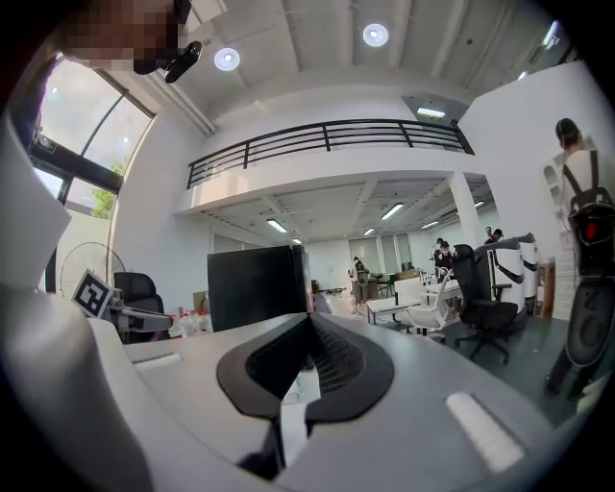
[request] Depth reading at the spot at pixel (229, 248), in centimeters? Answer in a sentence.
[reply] In this image, the depth of the spot at pixel (229, 248) is roughly 427 cm.
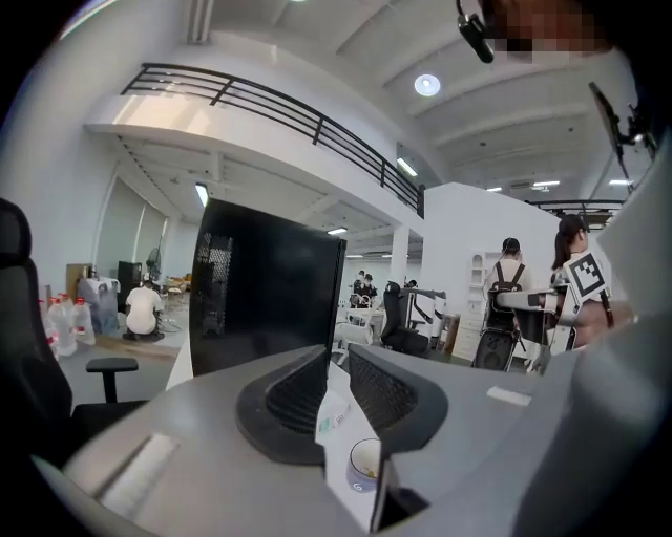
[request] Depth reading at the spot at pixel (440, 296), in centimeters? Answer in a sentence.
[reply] In this image, the depth of the spot at pixel (440, 296) is roughly 264 cm.
